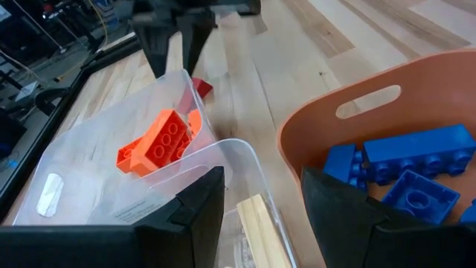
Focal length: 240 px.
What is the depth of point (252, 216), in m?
0.20
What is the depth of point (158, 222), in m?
0.06
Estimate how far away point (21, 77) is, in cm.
373.3
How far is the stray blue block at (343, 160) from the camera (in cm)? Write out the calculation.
Real size ~ 3.0 cm
Edges: (328, 154), (366, 170)
Size in pixels = sqrt((366 - 328)**2 + (170 - 154)**2) = 41 px
Distance = focal length * real size / size in pixels = 240 * 3.0 / 41 = 17.6 cm
